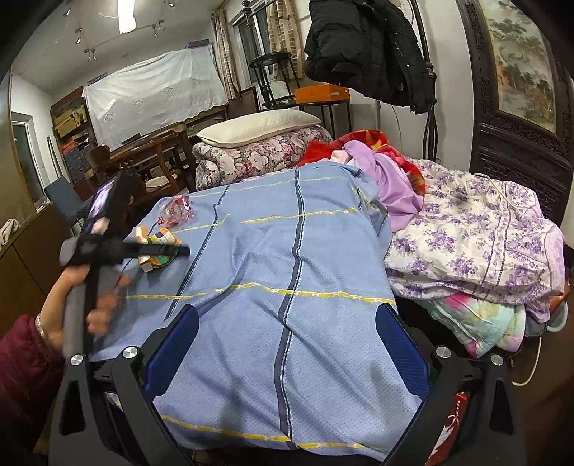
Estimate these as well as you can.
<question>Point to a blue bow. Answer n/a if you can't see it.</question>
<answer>n/a</answer>
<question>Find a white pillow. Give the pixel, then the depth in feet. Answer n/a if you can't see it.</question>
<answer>(258, 125), 3.5 ft</answer>
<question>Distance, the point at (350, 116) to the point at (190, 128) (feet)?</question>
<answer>7.6 ft</answer>
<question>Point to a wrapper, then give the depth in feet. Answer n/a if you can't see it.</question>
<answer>(178, 210), 1.3 ft</answer>
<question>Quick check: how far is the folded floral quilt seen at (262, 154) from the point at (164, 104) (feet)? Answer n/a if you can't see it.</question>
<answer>8.0 ft</answer>
